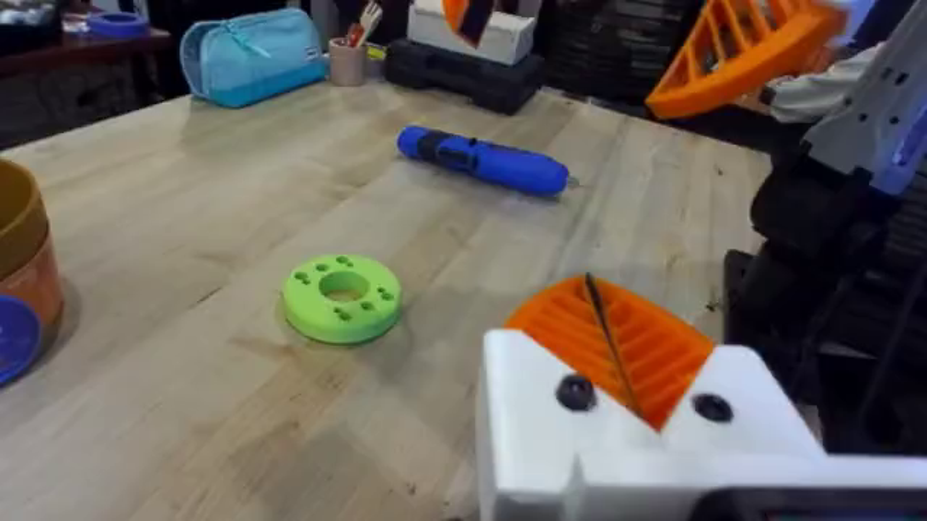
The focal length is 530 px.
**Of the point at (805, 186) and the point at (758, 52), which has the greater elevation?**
the point at (758, 52)

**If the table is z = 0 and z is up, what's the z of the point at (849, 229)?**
about 12.0 centimeters

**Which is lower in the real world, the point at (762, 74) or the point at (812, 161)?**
the point at (812, 161)

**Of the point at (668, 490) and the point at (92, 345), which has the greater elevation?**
the point at (668, 490)

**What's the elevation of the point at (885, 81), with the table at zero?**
about 21.8 centimeters

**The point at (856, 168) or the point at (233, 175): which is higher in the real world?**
the point at (856, 168)

